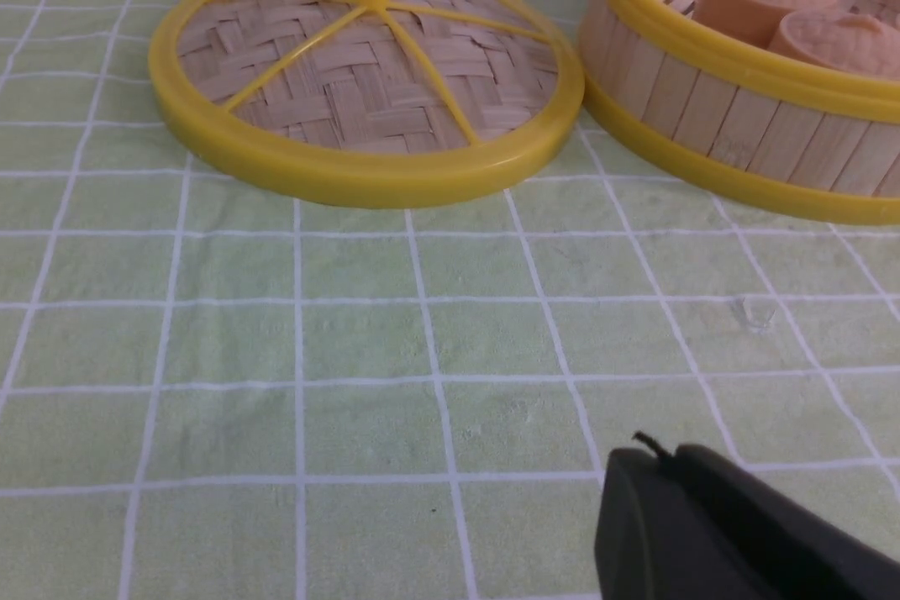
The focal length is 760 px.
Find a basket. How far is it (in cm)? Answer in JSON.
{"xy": [767, 127], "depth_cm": 33.0}
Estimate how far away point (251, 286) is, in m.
0.287
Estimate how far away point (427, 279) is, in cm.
29.7
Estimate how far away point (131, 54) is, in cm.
40.5
